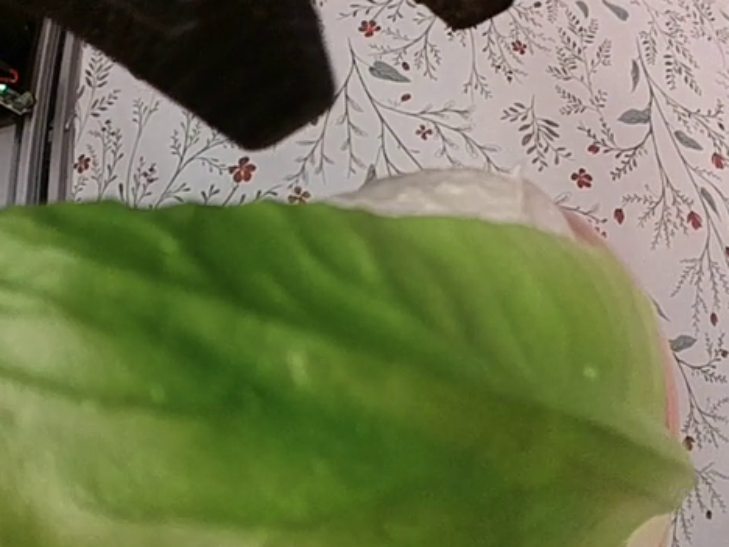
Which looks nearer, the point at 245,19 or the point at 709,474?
the point at 245,19

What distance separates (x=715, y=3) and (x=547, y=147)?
34.0cm

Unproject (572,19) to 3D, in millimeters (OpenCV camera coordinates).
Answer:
(192, -232, 425)

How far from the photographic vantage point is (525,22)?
1.374ft

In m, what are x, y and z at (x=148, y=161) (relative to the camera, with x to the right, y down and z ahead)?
(-0.157, -0.083, 0.362)

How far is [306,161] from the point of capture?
0.367m

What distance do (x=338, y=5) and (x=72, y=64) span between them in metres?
0.236

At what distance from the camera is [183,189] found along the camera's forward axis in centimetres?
35.6

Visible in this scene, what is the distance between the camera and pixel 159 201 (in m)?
0.352

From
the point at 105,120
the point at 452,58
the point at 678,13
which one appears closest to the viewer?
the point at 105,120

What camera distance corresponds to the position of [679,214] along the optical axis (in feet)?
1.218

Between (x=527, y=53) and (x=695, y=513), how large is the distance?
38.1 centimetres

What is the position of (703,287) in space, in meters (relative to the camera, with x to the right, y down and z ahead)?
(0.262, 0.009, 0.354)

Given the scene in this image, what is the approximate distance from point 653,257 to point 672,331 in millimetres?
56

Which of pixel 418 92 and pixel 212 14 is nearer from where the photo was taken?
pixel 212 14

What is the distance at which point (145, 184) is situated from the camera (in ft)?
1.170

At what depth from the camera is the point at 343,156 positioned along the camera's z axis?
36.9 centimetres

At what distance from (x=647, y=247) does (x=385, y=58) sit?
247 mm

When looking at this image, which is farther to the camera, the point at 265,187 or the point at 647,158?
the point at 647,158

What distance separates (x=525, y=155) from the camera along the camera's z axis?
377 millimetres

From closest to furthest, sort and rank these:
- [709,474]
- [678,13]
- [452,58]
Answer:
[709,474] < [452,58] < [678,13]

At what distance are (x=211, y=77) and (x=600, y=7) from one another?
1.680ft

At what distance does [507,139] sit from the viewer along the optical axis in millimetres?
380
